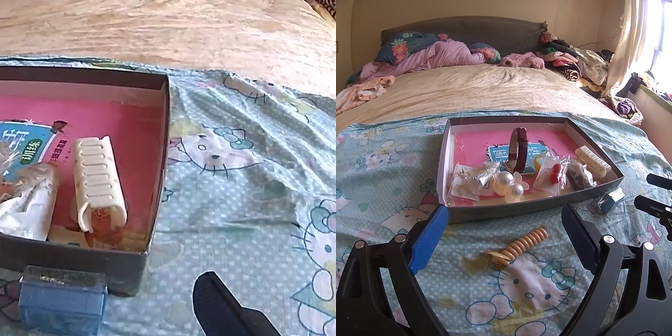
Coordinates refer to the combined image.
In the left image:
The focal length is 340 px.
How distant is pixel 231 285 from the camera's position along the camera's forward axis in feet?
0.639

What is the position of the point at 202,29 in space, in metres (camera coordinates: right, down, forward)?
(0.083, -0.273, 0.632)

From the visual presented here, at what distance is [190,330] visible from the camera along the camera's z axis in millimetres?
170

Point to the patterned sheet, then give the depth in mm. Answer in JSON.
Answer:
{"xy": [307, 206], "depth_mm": 244}

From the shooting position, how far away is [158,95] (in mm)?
347

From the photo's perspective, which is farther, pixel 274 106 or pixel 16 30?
pixel 16 30

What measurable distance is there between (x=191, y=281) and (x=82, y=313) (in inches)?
2.92

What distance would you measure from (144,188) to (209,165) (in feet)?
0.213

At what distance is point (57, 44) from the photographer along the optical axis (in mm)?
491

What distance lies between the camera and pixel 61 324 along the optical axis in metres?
0.149

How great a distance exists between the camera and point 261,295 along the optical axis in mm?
190

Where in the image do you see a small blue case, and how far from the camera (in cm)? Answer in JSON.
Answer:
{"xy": [62, 301], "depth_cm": 14.5}

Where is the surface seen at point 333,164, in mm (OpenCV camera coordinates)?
(175, -6, 317)

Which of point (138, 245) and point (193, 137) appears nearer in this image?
point (138, 245)

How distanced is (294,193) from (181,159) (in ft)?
0.328

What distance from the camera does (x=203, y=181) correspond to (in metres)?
0.267

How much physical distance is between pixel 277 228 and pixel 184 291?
0.284ft

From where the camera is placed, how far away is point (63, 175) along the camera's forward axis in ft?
0.812

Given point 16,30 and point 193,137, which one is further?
point 16,30
